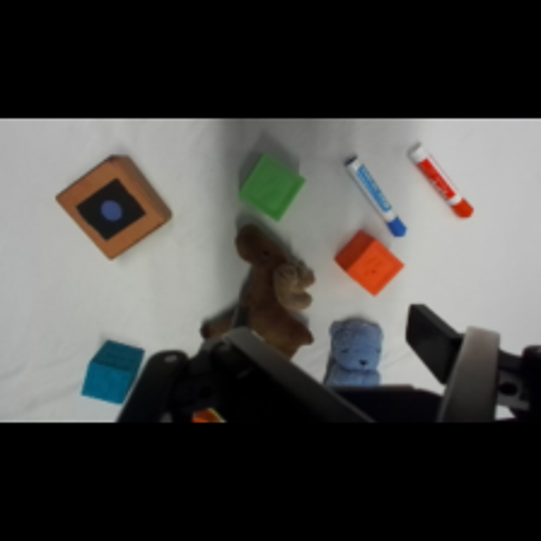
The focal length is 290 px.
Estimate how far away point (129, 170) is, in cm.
33.1
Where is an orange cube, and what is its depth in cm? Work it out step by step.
Position in the image: (365, 259)
Edges: (350, 244), (388, 282)
Span in the image = sqrt((388 - 350)^2 + (282 - 244)^2) = 54 px
Physical span: about 6.8 cm
Depth = focal length * physical span / span in the image = 290 * 6.8 / 54 = 36.5 cm
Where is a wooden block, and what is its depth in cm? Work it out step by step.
Position in the image: (114, 204)
Edges: (85, 228), (145, 183)
Span in the image = sqrt((145 - 85)^2 + (228 - 183)^2) = 75 px
Physical span: about 8.7 cm
Depth = focal length * physical span / span in the image = 290 * 8.7 / 75 = 33.6 cm
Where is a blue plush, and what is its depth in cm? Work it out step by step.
Position in the image: (356, 351)
Edges: (331, 352), (379, 354)
Span in the image = sqrt((379 - 331)^2 + (354 - 352)^2) = 48 px
Physical span: about 6.6 cm
Depth = focal length * physical span / span in the image = 290 * 6.6 / 48 = 39.9 cm
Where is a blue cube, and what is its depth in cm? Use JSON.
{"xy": [114, 370], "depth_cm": 38.8}
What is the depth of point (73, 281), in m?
0.395
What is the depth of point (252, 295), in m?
0.371
